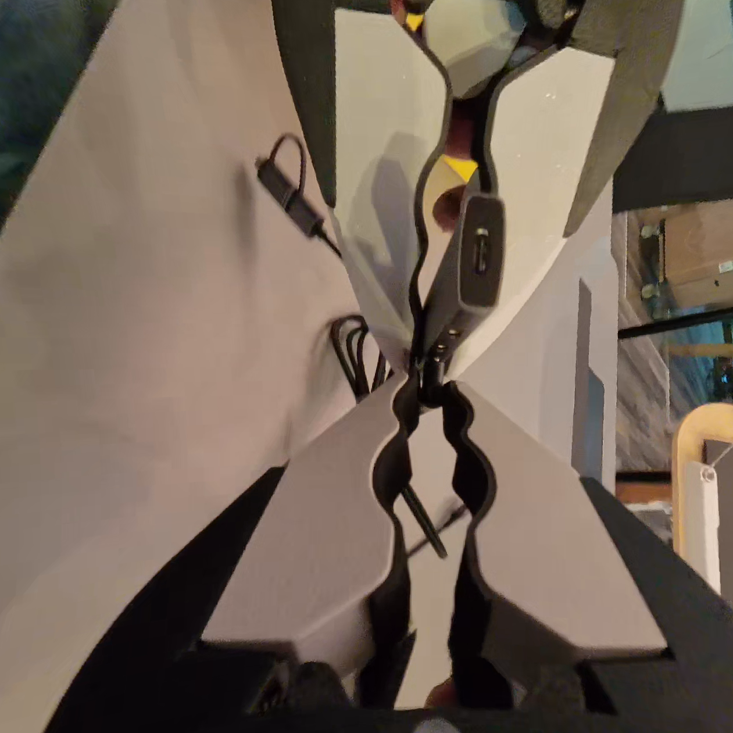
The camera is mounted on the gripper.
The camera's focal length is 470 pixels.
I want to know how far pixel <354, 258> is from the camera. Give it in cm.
13.7 centimeters or so.
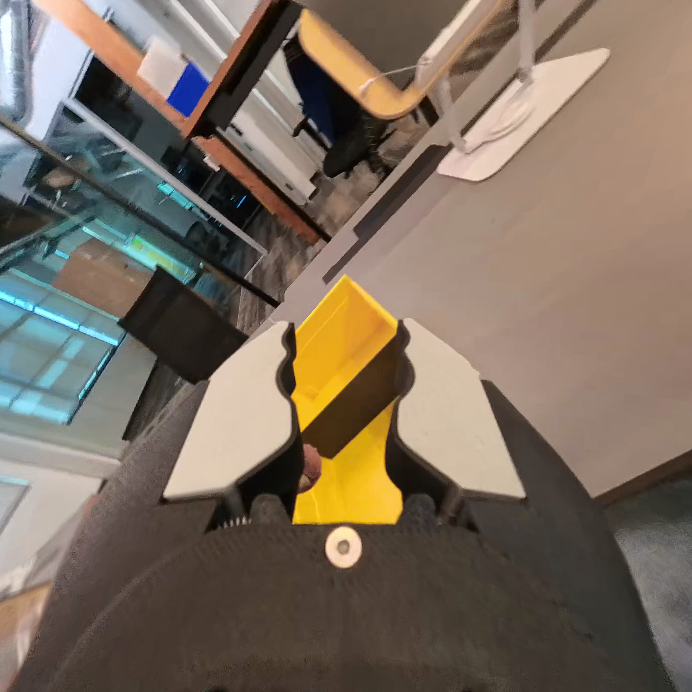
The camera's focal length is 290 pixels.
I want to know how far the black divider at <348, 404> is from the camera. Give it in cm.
35.5 centimeters or so.
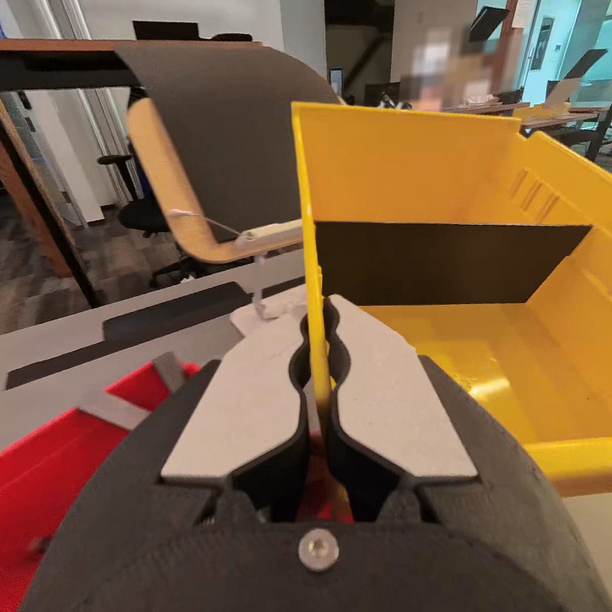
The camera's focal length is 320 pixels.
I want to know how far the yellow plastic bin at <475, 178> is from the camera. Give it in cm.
31.9 centimeters or so.
